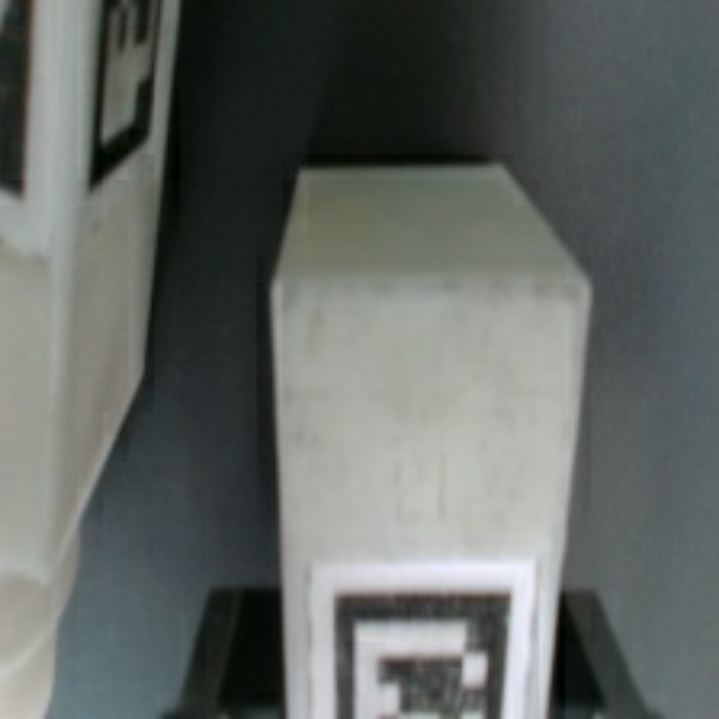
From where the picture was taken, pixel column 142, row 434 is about 11.0 centimeters away.
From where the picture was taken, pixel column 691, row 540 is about 12.5 centimeters away.
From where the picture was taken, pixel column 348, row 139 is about 10.1 centimeters away.
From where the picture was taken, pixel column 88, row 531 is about 11.3 centimeters away.
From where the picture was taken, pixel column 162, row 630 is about 11.9 centimeters away.
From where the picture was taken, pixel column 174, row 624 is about 11.9 centimeters away.
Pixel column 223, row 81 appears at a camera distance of 9.7 centimeters.
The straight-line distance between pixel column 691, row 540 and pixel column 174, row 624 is 12.5 centimeters.
